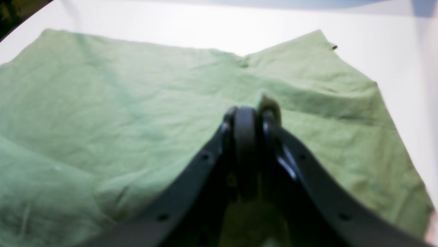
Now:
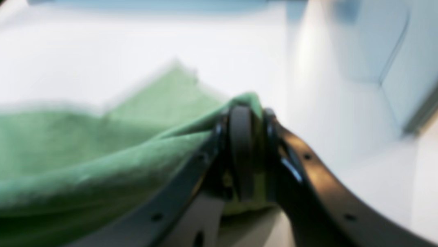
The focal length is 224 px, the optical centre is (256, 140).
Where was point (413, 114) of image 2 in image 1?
out of view
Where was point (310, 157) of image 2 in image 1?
on the gripper
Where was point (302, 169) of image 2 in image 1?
on the gripper
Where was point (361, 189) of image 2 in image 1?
out of view
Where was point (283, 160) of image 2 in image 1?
on the gripper
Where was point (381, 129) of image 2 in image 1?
out of view
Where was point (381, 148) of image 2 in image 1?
out of view
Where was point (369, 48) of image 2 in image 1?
out of view
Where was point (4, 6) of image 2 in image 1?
out of view
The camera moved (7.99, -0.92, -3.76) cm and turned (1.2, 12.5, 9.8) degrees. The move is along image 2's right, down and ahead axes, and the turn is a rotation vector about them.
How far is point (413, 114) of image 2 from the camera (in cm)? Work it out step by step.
Same point in image 1: out of view, so can't triangulate
Depth ≈ 28.4 cm
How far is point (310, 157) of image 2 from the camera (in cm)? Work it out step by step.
Same point in image 1: it moves with the camera, so can't triangulate
Depth ≈ 8.2 cm
